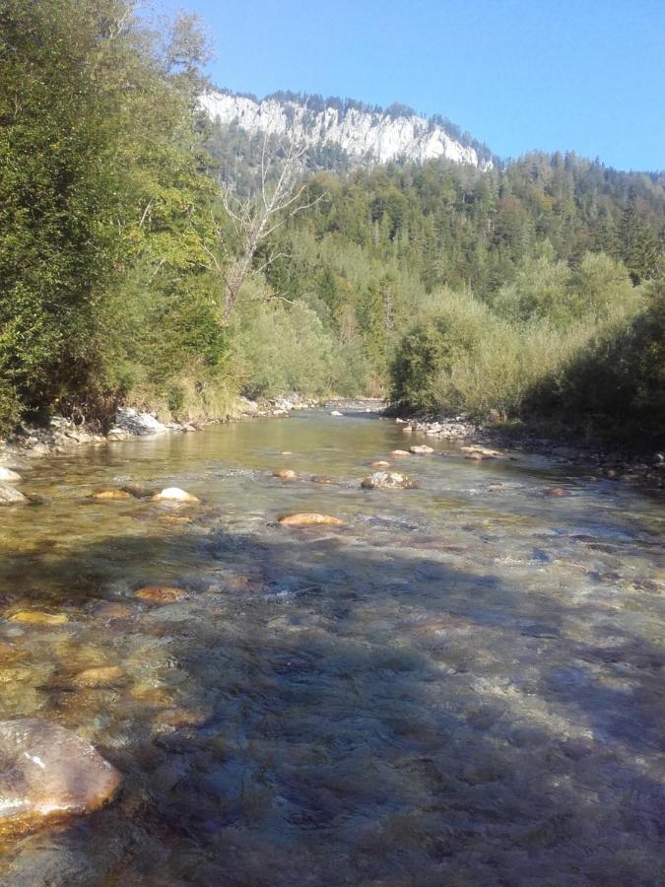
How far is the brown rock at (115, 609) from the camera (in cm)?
551.6
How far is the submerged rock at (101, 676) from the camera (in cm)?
428.1
